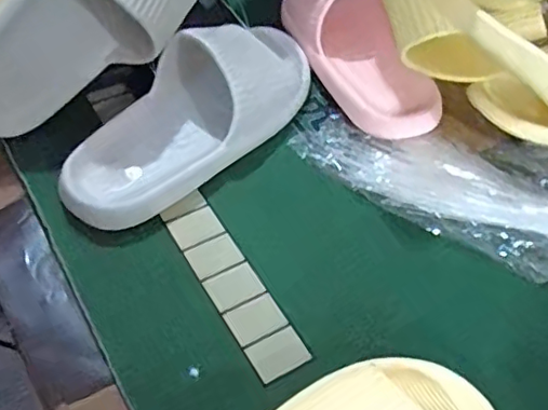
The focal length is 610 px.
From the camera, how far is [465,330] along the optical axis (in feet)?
1.484

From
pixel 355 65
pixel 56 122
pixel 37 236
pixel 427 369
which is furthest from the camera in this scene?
pixel 355 65

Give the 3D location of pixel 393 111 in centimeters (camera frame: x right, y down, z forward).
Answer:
(10.5, -8.2, 55.1)

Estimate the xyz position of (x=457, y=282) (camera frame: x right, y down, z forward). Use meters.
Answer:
(0.140, 0.060, 0.476)

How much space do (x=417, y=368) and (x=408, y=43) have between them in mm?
273

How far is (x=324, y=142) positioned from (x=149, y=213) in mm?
169

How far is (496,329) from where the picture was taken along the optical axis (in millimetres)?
453

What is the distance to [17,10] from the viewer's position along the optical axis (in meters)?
0.477

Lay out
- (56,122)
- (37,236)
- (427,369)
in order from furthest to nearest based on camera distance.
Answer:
1. (56,122)
2. (37,236)
3. (427,369)

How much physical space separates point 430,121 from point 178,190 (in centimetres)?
22.6

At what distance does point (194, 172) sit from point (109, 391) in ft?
0.620

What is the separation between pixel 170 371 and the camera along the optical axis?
0.415 m

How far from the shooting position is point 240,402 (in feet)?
1.333

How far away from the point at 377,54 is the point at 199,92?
0.176 m

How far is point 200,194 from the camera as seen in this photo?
19.92 inches

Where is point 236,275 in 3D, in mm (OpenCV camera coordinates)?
(-29, 54, 466)

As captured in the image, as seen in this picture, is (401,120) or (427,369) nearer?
(427,369)

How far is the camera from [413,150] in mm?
530

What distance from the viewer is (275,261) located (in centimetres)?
47.3

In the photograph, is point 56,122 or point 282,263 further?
point 56,122

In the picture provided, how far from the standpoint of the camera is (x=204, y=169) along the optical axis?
0.512m

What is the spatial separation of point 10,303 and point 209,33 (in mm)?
281

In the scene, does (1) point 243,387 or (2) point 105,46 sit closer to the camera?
(1) point 243,387
